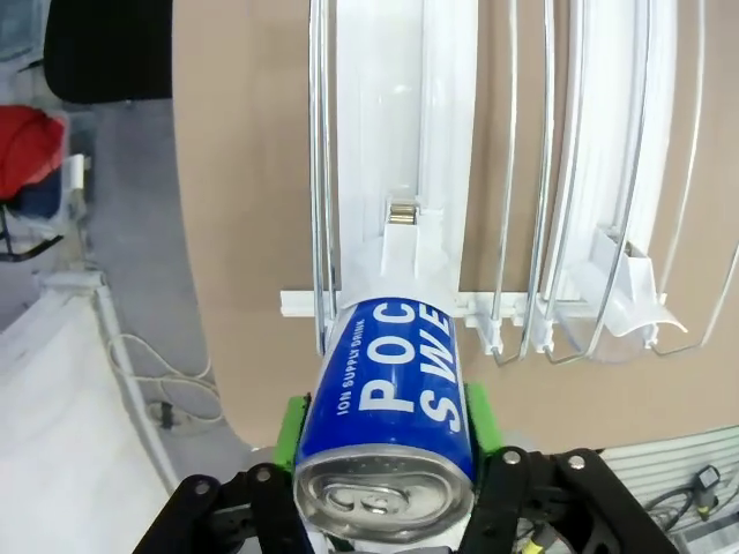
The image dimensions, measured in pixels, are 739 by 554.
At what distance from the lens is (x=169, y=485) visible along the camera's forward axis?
5.706ft

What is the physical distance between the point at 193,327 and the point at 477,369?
4.264ft

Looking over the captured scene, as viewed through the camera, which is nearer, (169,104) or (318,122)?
(318,122)

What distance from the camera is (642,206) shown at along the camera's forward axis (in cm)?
19.9

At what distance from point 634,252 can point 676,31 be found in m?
0.130

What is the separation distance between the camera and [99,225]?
3.944 ft

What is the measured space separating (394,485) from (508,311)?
0.143 meters

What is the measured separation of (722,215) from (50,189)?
144.1 centimetres

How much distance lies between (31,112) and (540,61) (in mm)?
1286

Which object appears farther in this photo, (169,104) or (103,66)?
(169,104)

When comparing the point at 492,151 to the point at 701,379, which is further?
the point at 701,379

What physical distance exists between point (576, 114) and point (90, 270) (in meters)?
1.566

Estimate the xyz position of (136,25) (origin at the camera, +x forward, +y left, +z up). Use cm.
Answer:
(57.5, 42.5, 47.0)

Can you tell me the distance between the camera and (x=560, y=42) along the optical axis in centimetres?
16.6

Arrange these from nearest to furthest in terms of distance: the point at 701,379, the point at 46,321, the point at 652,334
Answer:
the point at 652,334 → the point at 701,379 → the point at 46,321

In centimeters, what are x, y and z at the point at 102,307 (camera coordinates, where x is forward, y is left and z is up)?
(132.3, 98.6, -8.8)

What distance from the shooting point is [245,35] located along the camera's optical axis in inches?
6.82

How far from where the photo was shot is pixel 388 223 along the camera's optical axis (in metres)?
0.190

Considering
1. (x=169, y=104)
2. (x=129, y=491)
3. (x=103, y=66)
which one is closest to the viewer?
(x=103, y=66)

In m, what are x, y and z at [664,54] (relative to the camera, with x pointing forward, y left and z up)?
(0.159, -0.156, 0.122)

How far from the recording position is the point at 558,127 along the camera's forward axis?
185 millimetres

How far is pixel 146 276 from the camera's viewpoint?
4.211ft

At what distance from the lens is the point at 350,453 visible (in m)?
0.119
